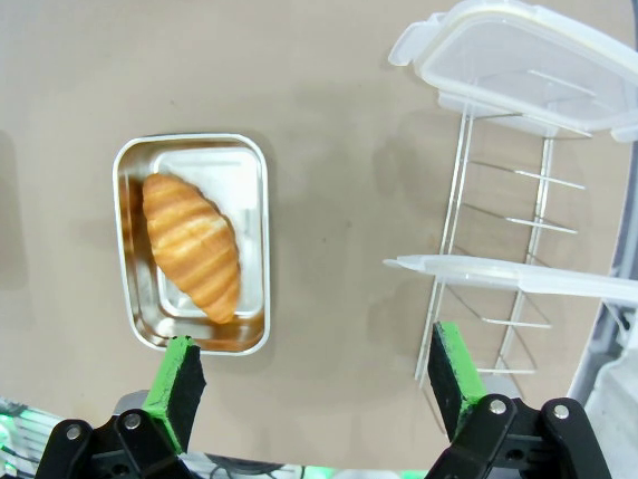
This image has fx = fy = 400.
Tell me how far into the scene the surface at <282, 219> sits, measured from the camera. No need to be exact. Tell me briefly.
Roughly 14 in from the viewpoint.
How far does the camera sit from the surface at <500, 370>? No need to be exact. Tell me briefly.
16 in.
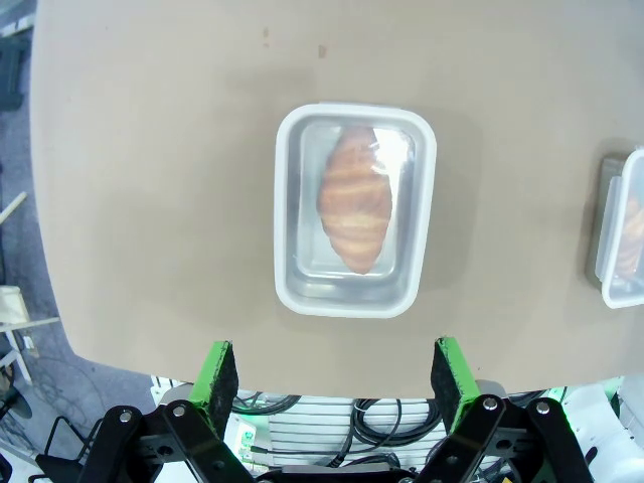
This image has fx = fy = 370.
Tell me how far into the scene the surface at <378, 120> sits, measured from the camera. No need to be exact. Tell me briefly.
Roughly 12 in from the viewpoint.
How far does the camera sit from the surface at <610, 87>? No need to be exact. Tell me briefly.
12 in.
